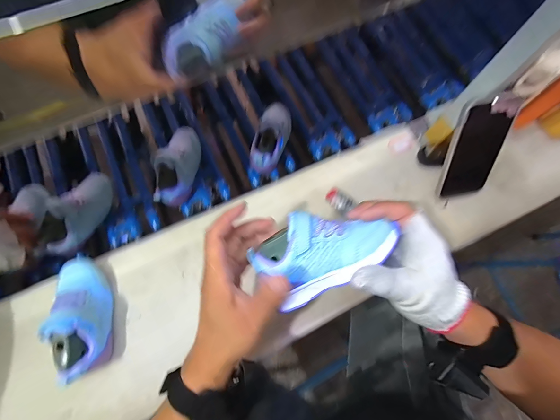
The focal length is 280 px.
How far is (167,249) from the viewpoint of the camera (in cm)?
44.3

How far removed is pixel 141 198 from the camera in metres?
0.53

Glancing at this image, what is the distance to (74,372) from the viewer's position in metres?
0.34

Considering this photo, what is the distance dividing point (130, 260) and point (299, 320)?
274mm

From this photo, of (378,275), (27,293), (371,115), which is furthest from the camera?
(371,115)

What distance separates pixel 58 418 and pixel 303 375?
845 mm

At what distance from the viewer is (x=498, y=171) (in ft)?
1.52

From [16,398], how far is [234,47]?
0.56 metres

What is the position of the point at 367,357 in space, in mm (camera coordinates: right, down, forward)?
(168, 282, 533)

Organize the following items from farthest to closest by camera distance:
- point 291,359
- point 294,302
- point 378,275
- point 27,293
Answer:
point 291,359 → point 27,293 → point 294,302 → point 378,275

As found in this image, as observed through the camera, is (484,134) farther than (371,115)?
No

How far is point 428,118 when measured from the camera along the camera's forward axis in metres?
0.53

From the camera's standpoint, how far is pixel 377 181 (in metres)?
0.48

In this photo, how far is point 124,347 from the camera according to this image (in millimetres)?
396

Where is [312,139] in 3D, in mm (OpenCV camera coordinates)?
(68, -144, 574)

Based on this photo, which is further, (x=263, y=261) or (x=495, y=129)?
(x=495, y=129)

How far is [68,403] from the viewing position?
373mm

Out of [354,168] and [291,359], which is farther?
[291,359]

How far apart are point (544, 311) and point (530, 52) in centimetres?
121.6

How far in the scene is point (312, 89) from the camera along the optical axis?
2.052ft

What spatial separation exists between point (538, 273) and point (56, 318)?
145.0cm

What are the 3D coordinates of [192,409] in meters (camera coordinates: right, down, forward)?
(-0.079, 0.182, 0.254)

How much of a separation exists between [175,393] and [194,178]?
37.0cm
